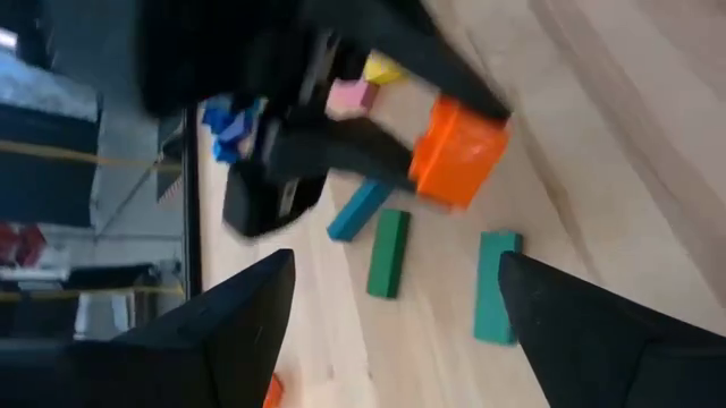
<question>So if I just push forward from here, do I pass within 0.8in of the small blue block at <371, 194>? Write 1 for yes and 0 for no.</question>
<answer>0</answer>
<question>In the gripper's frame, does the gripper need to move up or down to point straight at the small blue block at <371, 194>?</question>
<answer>Down</answer>
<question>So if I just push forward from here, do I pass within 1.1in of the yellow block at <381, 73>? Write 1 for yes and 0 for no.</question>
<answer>0</answer>
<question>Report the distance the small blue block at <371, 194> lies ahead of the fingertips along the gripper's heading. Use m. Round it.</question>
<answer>Approximately 0.21m</answer>
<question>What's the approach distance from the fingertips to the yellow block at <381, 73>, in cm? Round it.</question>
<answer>Approximately 28cm</answer>
